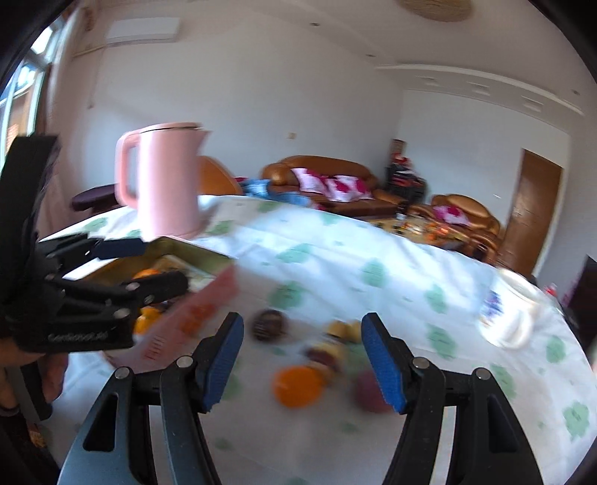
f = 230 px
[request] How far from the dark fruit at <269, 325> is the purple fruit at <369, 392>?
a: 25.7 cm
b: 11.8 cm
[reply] b: 11.8 cm
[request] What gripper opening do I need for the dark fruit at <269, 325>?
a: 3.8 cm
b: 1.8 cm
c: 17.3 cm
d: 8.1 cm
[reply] a: 3.8 cm
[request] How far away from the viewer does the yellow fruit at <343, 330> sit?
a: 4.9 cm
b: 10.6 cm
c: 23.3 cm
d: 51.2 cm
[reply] c: 23.3 cm
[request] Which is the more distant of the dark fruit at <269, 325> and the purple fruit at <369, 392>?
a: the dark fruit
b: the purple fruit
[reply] a: the dark fruit
